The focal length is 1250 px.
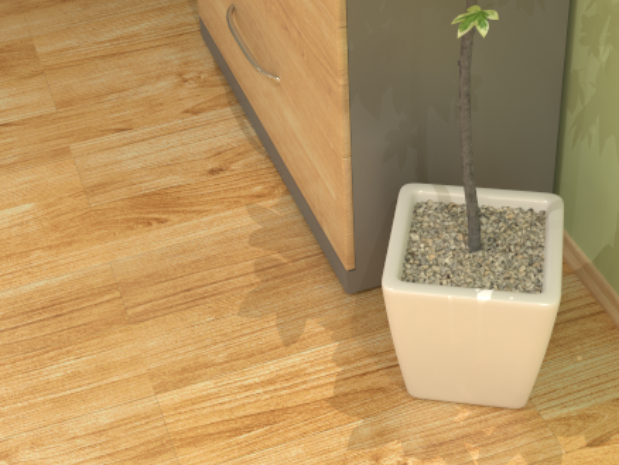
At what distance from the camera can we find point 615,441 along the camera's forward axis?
2291 mm

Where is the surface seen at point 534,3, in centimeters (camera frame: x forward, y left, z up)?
(230, -42, 42)

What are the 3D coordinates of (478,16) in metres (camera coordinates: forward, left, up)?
(1.78, -0.24, 0.31)

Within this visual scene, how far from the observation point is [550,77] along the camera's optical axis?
2427 millimetres

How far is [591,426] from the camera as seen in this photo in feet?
7.61

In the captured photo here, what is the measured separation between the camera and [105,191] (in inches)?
115

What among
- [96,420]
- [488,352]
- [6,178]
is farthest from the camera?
[6,178]

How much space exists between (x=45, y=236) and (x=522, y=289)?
115 cm

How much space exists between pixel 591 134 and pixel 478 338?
50 centimetres

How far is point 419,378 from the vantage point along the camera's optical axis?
7.64ft

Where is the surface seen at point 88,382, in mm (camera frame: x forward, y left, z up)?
(2457, 432, -291)

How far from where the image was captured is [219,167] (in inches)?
117

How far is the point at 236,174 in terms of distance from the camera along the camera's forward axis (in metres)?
2.94

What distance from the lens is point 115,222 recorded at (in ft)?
9.27

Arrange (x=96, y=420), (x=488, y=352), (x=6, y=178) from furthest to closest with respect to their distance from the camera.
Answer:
1. (x=6, y=178)
2. (x=96, y=420)
3. (x=488, y=352)

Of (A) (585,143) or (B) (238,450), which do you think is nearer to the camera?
(B) (238,450)

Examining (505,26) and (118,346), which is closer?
(505,26)

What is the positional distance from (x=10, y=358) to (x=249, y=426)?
20.7 inches

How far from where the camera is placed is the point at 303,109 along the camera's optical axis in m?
2.56

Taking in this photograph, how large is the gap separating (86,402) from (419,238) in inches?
28.1

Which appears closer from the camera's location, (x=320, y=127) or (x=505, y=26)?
(x=505, y=26)

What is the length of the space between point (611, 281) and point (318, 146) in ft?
2.10

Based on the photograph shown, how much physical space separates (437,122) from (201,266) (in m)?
0.63
